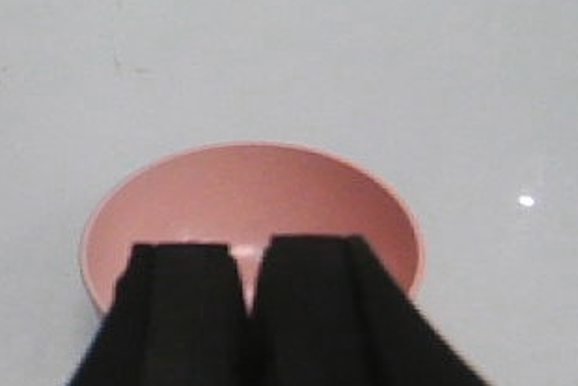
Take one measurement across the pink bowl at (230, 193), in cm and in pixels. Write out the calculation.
Actual size ≈ 13.8 cm
Opposite edges: (85, 232), (408, 214)
Size in the image = √((408 - 85)² + (232 - 214)²) = 324 px
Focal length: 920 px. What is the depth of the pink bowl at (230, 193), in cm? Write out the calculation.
Depth = focal length × actual size / size in the image = 920 × 13.8 / 324 = 39.2 cm
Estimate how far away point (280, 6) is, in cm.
68.6
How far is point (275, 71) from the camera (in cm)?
60.2
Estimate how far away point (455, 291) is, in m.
0.42
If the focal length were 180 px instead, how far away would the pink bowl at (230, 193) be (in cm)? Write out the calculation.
Depth = focal length × actual size / size in the image = 180 × 13.8 / 324 = 7.7 cm
